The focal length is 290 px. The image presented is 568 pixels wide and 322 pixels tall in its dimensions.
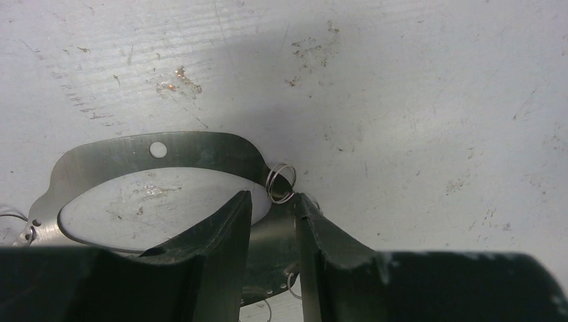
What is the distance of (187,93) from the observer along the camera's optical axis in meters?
0.146

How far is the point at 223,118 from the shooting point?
15.3 cm

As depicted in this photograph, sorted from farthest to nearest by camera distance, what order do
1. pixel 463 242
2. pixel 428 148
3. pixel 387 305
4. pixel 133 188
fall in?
pixel 463 242
pixel 428 148
pixel 133 188
pixel 387 305

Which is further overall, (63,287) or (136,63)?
(136,63)

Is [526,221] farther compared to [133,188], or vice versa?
[526,221]

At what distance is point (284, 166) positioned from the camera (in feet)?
0.546

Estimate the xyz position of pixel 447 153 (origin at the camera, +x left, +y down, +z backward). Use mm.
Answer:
(-104, -7, -182)

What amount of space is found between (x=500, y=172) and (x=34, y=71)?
0.273m

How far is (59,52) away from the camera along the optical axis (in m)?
0.132

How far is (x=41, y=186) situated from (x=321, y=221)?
0.482 ft

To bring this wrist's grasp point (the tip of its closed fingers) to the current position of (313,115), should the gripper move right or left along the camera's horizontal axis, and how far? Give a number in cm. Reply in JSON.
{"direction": "right", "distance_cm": 2.2}

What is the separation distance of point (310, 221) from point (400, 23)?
4.73 inches

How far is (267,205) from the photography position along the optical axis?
0.564 feet

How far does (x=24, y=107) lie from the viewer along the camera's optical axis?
0.136 metres

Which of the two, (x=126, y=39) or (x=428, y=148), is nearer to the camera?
(x=126, y=39)

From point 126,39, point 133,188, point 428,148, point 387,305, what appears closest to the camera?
point 387,305

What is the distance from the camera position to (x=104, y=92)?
5.51 inches

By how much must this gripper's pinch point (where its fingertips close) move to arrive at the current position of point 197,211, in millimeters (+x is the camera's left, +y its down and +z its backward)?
(44, 10, -17)

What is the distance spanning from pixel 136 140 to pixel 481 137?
205mm

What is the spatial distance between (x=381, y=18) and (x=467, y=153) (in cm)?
10.2

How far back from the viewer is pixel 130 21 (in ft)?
0.435

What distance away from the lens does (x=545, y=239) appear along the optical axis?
0.721 feet

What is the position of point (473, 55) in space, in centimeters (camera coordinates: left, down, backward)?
(-10.9, -6.3, -16.4)

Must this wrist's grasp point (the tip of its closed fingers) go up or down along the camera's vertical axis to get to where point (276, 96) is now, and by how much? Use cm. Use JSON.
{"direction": "up", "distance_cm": 5.3}

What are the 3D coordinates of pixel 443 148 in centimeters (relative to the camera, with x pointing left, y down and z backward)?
(-10.0, -1.0, -18.0)

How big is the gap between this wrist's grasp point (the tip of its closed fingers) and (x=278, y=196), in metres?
0.022

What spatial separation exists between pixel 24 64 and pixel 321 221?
0.150m
